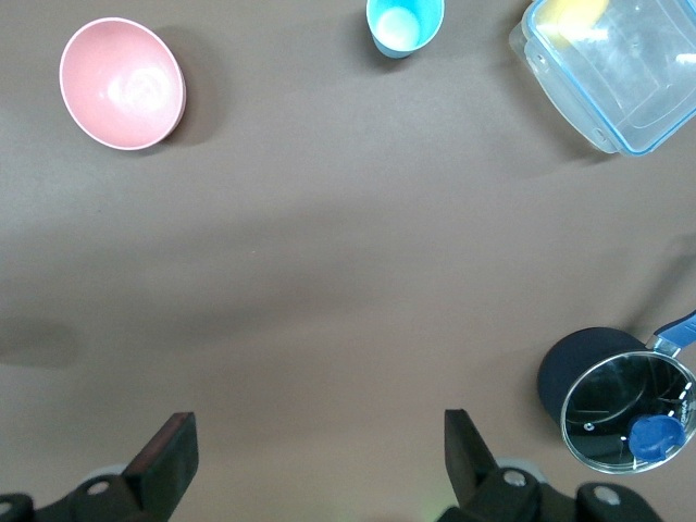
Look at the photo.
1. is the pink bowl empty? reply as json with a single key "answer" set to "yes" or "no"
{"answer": "yes"}
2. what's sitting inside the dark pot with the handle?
a rounded blue object is inside the dark pot.
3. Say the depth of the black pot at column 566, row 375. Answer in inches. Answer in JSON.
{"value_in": 20.7}
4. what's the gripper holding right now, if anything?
nothing, it's empty
